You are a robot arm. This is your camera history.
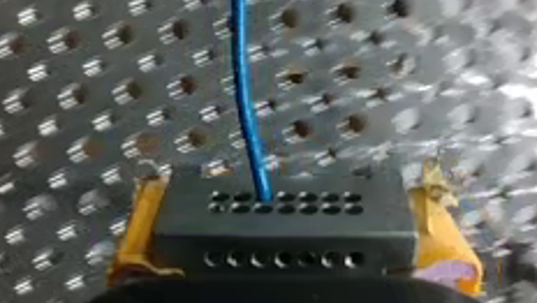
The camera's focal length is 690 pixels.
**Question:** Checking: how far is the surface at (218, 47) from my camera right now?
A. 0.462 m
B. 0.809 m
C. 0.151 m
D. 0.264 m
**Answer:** D.

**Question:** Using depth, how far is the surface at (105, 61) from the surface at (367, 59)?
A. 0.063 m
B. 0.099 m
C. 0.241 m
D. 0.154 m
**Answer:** B.

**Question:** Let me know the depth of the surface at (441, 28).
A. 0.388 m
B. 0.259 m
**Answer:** B.

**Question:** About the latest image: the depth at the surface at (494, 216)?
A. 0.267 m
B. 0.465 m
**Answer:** A.

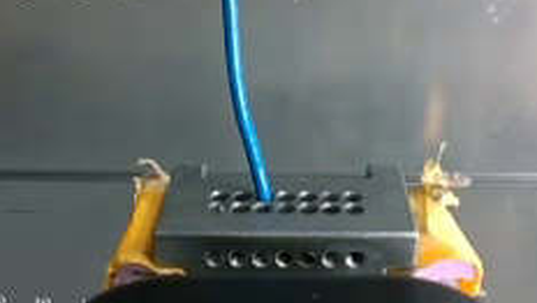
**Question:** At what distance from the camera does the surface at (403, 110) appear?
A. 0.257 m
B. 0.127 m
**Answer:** A.

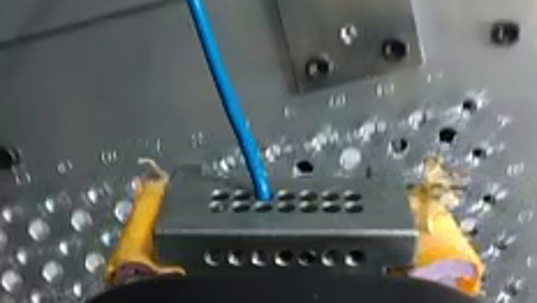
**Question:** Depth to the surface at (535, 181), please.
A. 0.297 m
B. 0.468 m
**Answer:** A.

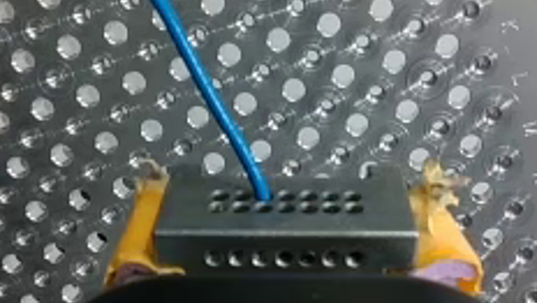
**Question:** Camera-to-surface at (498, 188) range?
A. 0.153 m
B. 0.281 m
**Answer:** B.

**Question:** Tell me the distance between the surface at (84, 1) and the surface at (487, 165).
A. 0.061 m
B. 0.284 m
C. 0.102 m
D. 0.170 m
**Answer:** D.

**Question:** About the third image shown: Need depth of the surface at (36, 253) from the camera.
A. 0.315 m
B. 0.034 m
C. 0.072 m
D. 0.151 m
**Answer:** A.

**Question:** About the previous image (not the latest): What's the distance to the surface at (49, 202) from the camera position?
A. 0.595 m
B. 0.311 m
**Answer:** B.

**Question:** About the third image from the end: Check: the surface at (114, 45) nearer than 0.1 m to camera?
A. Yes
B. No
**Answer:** B.

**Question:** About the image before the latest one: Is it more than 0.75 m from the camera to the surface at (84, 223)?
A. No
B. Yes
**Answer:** A.

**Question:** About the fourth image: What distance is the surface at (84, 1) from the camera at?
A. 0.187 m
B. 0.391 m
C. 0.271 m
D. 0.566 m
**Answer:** C.

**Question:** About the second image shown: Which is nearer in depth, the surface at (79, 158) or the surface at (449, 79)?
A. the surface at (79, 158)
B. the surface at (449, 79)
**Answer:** B.

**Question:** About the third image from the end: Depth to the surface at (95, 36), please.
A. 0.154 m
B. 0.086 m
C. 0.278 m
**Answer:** C.

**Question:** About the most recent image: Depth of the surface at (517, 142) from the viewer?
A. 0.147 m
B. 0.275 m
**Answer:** B.

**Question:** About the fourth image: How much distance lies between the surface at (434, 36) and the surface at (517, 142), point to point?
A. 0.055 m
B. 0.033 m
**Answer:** A.

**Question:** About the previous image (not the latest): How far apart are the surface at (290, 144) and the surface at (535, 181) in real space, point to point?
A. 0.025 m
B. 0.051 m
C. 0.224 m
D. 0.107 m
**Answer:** D.

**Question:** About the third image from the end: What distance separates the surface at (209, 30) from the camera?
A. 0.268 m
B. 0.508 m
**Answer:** A.

